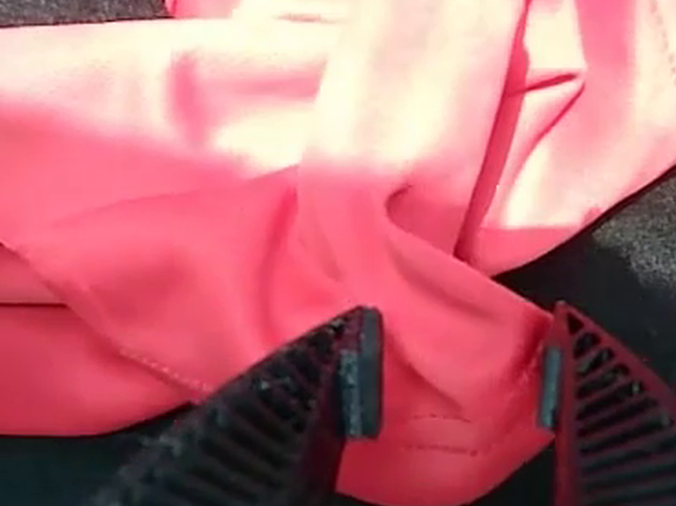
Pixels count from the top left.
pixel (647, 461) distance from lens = 10 cm
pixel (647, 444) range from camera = 10 cm
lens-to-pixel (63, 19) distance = 22 cm
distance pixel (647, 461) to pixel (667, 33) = 10 cm
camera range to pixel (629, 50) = 17 cm
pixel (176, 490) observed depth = 10 cm
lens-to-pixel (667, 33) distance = 17 cm
